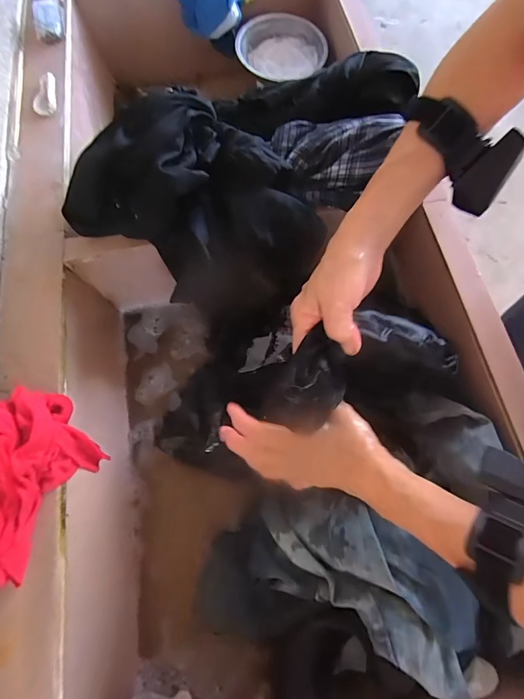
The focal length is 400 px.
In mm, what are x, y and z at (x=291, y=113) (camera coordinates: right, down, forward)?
(41, -320, 496)

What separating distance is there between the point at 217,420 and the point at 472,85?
47.9cm

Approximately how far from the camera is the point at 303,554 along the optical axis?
1.432ft

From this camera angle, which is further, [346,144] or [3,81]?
[3,81]

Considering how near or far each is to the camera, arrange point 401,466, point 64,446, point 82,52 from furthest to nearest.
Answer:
point 82,52
point 64,446
point 401,466

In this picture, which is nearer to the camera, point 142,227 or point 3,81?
point 142,227

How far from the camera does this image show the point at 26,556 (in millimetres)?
409

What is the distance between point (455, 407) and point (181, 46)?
32.67 inches

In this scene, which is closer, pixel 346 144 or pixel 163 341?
pixel 346 144

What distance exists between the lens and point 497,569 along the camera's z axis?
0.827ft

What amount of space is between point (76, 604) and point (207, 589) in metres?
0.148

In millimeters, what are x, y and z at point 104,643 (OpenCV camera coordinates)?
(-168, 315, 516)

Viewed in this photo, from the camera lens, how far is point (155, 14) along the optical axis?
0.684m

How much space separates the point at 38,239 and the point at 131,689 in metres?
0.516

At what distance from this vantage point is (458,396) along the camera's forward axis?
1.483 ft

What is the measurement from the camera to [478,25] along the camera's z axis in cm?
25.7

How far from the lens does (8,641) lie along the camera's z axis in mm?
404

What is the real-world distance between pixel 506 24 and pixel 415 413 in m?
0.381

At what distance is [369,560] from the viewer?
0.402 metres

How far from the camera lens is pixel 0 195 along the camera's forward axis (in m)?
0.521

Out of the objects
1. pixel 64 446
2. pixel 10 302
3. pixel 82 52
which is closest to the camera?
pixel 64 446

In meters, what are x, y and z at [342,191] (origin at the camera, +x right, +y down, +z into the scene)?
(0.102, -0.201, 0.470)

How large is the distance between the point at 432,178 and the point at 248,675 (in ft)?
1.853
